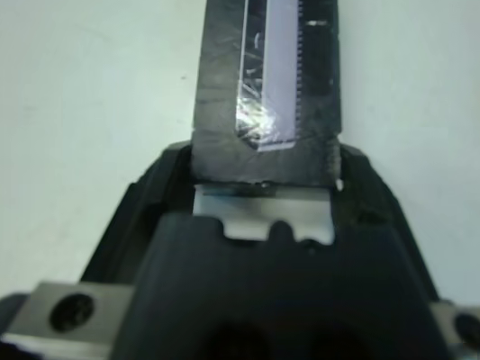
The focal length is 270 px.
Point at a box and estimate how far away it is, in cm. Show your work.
Position in the image: (268, 120)
Edge pixels: (199, 66), (339, 71)
Size in pixels = √((339 − 199)² + (71 − 66)²) = 140 px
Real size ≈ 5.3 cm
Depth = focal length × real size ÷ size in pixels = 270 × 5.3 ÷ 140 = 10.2 cm
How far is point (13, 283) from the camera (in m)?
0.11
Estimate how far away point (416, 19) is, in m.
0.14
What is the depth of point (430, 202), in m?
0.12
